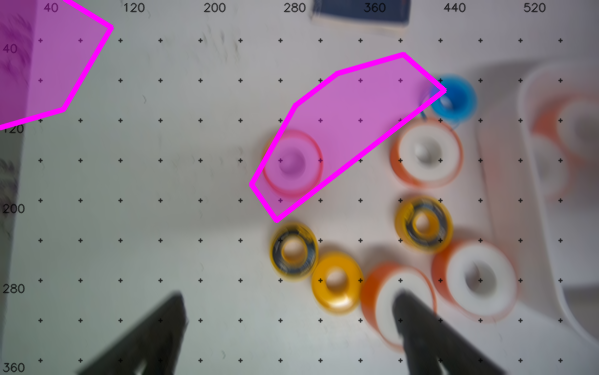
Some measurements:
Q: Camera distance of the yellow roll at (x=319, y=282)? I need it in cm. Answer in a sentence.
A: Measured from the camera, the yellow roll at (x=319, y=282) is 22.5 centimetres away.
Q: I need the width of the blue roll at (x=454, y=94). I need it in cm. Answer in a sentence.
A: To fit around the blue roll at (x=454, y=94), the fingers should spread 5.8 centimetres.
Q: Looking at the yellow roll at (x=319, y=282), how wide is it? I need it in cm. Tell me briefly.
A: Edge to edge, the yellow roll at (x=319, y=282) spans 5.3 centimetres.
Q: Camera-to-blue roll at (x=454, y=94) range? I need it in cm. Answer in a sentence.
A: The blue roll at (x=454, y=94) is at a depth of 25.9 centimetres.
